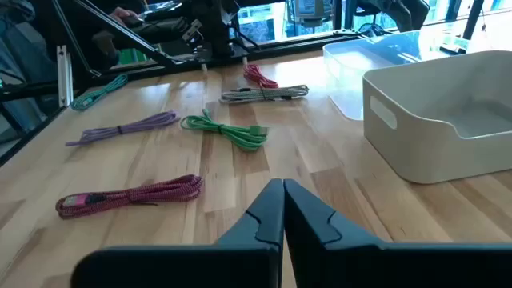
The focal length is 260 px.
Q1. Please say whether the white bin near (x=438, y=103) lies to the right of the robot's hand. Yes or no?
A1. Yes.

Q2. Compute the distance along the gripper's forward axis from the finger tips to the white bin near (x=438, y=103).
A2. 26.6 cm.

